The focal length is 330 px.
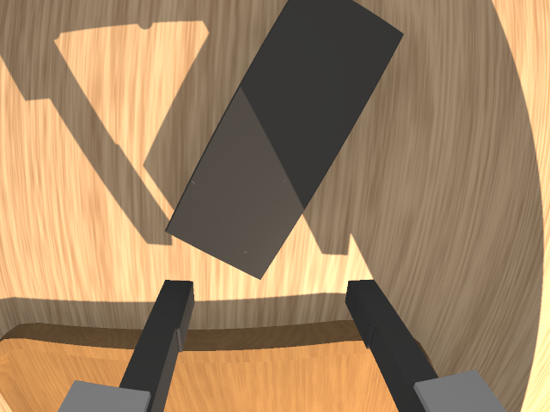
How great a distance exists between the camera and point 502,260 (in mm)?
142

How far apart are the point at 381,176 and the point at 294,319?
0.073 meters

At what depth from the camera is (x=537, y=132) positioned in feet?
0.408

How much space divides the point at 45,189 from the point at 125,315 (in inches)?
2.76

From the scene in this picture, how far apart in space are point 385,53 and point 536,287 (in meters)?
0.162

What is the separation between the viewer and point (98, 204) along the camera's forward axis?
12.5 centimetres

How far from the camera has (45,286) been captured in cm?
13.5

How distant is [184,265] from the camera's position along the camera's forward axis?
0.439ft

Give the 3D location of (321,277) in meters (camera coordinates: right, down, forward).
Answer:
(0.020, 0.030, 0.138)

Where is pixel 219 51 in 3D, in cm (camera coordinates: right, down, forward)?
(-1.9, -5.7, 11.1)

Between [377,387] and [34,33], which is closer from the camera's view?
[34,33]

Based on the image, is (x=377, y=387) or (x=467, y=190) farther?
(x=377, y=387)

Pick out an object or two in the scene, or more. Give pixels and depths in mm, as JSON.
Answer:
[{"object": "block", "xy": [283, 130], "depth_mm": 102}]

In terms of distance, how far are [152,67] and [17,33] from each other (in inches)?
2.84

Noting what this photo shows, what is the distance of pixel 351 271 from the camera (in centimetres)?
13.8

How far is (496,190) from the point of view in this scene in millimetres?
131

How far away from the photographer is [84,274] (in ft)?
0.438

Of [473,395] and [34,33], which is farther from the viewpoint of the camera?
[34,33]
